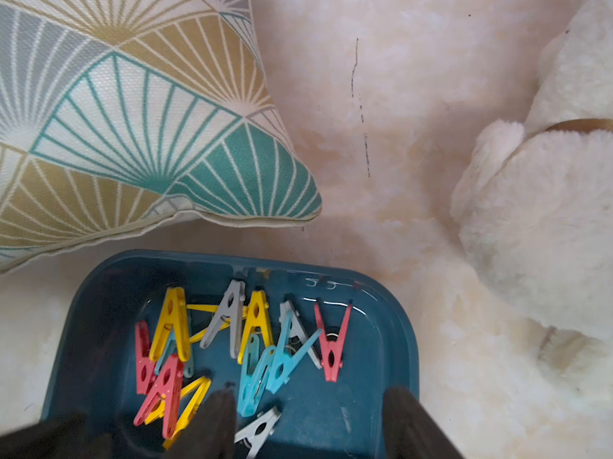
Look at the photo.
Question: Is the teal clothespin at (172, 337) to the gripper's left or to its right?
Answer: left

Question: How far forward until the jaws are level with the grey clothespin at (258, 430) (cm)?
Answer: ~9.0cm

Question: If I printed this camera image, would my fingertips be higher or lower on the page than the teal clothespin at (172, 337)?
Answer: lower

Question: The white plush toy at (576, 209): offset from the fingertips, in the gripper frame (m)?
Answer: right 0.139m; up 0.029m; forward 0.088m

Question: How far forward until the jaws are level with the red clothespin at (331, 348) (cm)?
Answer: ~12.0cm

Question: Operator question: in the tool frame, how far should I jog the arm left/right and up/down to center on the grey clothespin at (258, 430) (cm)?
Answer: left 3.8cm; down 14.5cm

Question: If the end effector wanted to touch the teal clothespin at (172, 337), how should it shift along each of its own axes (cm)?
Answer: left 11.6cm; down 10.1cm; forward 13.8cm

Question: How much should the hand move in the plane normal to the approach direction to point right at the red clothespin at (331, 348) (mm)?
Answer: right 19mm; down 94mm

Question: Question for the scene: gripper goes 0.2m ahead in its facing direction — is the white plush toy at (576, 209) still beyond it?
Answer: no

